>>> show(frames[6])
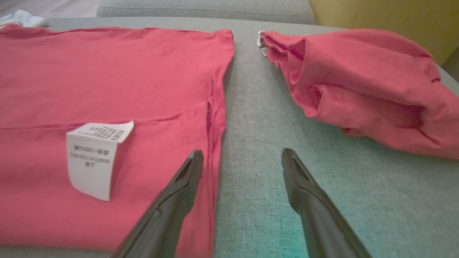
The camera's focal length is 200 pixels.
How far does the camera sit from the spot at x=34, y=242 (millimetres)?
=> 98
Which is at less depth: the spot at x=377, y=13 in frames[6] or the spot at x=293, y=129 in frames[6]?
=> spot at x=293, y=129 in frames[6]
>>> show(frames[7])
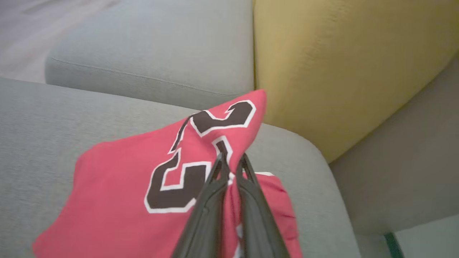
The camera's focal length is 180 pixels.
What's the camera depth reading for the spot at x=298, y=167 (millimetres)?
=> 333
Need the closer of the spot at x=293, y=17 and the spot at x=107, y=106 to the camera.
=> spot at x=107, y=106
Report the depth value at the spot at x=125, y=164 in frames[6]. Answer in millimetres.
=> 117
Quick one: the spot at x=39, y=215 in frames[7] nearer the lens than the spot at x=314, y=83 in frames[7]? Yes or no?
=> yes
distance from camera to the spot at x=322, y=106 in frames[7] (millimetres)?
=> 410
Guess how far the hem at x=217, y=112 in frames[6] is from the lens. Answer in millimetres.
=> 152
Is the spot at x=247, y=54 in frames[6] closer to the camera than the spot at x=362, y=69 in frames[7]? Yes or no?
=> yes
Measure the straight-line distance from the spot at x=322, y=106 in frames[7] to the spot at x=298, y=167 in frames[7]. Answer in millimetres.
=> 174
